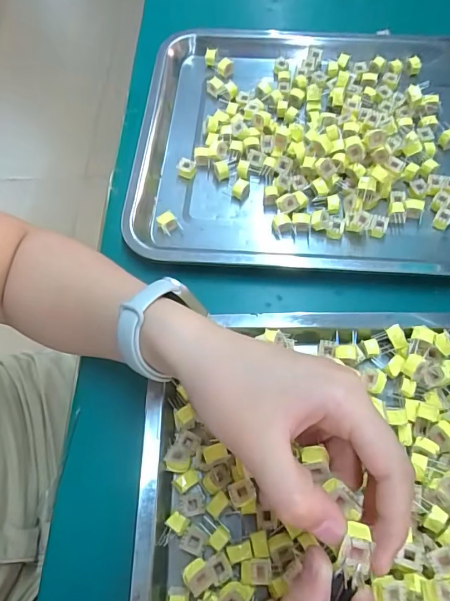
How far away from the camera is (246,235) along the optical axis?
392 mm

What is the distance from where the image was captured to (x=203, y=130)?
0.430 meters

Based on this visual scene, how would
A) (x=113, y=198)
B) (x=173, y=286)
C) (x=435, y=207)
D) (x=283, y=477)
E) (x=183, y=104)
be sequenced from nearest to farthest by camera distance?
(x=283, y=477), (x=173, y=286), (x=435, y=207), (x=113, y=198), (x=183, y=104)

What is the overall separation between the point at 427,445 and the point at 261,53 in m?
0.424

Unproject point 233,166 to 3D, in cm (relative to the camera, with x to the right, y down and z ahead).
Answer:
(1.0, -13.0, 41.2)

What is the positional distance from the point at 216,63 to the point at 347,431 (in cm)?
42.8

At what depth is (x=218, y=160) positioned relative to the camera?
0.409 metres

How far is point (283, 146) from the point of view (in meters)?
0.407

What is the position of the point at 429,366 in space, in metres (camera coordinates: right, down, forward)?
(0.151, 0.047, 0.308)

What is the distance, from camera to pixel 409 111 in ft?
1.375

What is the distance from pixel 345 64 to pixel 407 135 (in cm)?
11.3

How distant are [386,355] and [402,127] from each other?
9.13 inches

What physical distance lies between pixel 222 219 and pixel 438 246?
0.195 meters

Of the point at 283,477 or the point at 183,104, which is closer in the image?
the point at 283,477

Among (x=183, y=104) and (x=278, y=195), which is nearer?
(x=278, y=195)

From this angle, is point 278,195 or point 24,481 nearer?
point 278,195

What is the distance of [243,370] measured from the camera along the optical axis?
0.686ft

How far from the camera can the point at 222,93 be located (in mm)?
446

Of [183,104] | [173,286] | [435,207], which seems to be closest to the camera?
[173,286]

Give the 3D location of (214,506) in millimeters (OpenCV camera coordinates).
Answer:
(-6, 140, 292)

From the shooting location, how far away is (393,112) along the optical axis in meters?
0.423

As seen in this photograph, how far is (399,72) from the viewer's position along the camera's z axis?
1.442ft

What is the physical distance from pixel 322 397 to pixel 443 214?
0.855 feet
